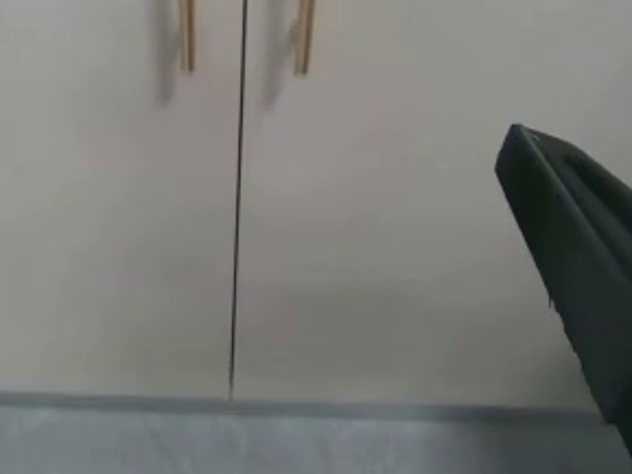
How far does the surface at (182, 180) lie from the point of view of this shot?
about 0.602 meters

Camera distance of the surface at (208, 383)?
about 0.823 meters

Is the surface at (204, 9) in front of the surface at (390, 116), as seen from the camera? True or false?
true

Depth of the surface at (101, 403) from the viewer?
about 0.920 meters

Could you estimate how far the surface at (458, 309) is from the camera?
about 0.755 meters

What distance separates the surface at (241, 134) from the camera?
about 0.576 meters

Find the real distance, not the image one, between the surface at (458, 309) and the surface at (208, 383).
about 0.284 meters

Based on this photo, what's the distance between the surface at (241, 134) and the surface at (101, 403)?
about 0.505 meters

